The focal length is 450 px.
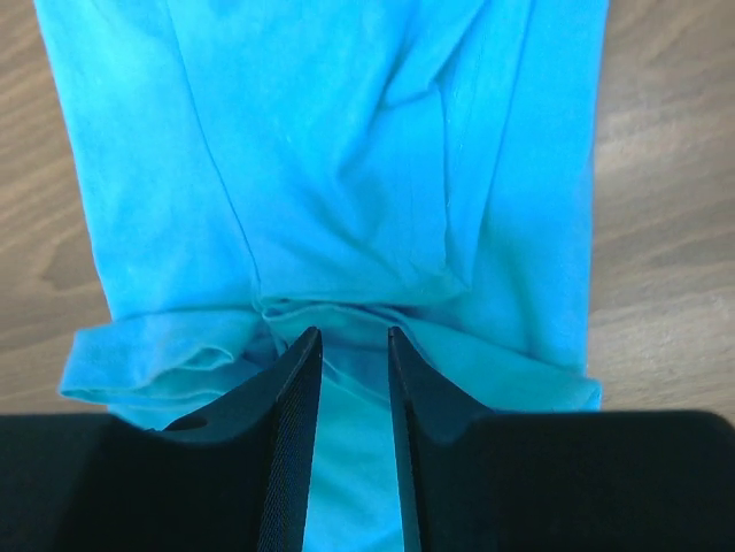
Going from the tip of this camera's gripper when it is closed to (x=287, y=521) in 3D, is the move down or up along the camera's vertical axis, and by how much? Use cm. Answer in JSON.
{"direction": "down", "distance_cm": 2.9}

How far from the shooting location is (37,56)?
0.665 ft

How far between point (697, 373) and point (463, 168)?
0.365ft

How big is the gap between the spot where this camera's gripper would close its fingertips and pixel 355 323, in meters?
0.018

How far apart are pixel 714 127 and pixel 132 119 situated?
218 millimetres

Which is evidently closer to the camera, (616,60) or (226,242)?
(616,60)

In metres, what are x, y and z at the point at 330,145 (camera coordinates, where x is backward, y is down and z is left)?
(-0.164, -0.048, 0.015)

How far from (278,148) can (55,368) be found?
178mm

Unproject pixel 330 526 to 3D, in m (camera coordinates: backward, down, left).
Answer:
(-0.202, 0.112, 0.018)

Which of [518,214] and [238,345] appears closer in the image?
[518,214]

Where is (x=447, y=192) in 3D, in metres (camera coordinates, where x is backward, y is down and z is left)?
(-0.159, -0.030, -0.027)

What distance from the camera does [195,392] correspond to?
0.185m

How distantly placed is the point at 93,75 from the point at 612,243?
0.725ft

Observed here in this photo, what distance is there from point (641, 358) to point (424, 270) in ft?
0.283

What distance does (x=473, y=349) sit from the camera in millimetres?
170

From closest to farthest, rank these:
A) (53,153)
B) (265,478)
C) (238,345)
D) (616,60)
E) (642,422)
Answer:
(642,422) → (265,478) → (616,60) → (238,345) → (53,153)

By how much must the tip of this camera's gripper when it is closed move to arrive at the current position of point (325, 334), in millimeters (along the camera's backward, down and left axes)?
(-22, 1, 11)

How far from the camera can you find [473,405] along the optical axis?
85 millimetres

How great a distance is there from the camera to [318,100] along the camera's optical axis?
0.166m

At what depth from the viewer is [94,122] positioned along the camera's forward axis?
0.641ft

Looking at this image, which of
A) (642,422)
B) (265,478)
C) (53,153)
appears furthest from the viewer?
(53,153)

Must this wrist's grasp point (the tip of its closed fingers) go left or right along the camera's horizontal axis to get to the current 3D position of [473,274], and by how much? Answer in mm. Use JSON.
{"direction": "right", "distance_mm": 44}

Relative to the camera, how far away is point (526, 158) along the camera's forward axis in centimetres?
15.2

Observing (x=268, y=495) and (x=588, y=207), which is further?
(x=588, y=207)

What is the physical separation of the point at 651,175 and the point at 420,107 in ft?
0.267

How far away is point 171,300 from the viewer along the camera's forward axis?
20.3 cm

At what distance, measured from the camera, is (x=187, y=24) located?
6.79 inches
